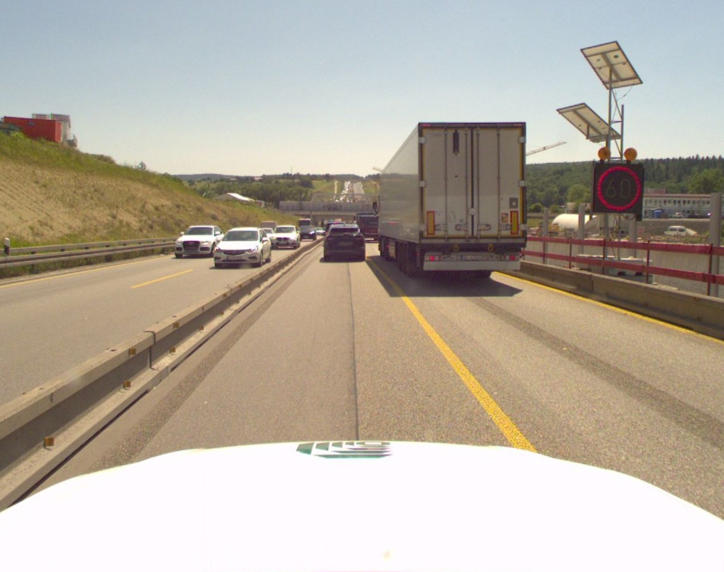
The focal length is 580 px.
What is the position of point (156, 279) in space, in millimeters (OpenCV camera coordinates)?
(-5994, -204, 16548)

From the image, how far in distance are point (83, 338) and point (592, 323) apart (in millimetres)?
7400

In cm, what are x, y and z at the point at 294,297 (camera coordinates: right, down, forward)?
(-147, 21, 1240)

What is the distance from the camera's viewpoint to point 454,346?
7.37 metres

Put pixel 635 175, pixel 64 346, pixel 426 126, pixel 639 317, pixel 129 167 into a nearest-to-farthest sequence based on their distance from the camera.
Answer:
pixel 64 346
pixel 639 317
pixel 426 126
pixel 635 175
pixel 129 167

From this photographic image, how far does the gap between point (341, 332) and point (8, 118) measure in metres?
75.8

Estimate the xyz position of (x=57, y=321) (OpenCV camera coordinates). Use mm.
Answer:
(-4990, 568, 9326)

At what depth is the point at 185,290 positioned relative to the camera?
1384cm

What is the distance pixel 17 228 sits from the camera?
26314mm

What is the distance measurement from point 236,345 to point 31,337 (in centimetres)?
311

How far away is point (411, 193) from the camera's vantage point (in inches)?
608

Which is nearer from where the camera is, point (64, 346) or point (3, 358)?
point (3, 358)

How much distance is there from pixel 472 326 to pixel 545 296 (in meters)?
4.40

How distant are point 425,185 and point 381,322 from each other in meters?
5.01

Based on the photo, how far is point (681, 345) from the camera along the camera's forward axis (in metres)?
7.56

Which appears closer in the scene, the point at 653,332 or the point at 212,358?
the point at 212,358

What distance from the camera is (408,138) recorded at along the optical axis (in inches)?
615

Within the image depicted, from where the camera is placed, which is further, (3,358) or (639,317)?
(639,317)

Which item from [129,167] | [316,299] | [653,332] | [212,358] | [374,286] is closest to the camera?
[212,358]

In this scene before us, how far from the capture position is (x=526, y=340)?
7.72 meters

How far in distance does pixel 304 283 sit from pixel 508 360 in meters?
9.26

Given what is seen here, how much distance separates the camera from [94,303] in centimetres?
1151

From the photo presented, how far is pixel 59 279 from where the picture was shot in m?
17.2
